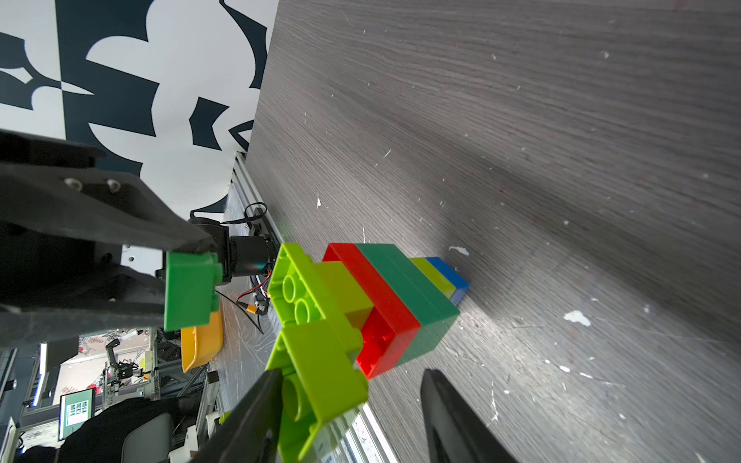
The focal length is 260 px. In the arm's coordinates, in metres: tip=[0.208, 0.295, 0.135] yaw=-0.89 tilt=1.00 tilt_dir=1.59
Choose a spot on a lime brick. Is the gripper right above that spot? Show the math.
Lime brick: at (321, 369)
Where the gripper would land: (358, 381)
Offset right in the picture ≈ 0.000 m
Offset up in the picture ≈ 0.008 m
Picture right, in the arm's axes = (cos(yaw), sin(yaw)) = (cos(-0.89), sin(-0.89)) = (0.629, -0.777)
Picture up, in the arm's axes = (-sin(yaw), cos(yaw)) = (0.777, 0.629)
Move = offset right · picture right + offset up · picture up = 0.000 · (0.629, -0.777) + 0.008 · (0.777, 0.629) = (0.006, 0.005) m
New position = tip + move = (0.208, 0.295) + (0.006, 0.005) = (0.214, 0.300) m
Length of the move = √(0.006² + 0.005²) = 0.008 m
Lined up (within 0.02 m)? 0.008 < 0.02, so yes
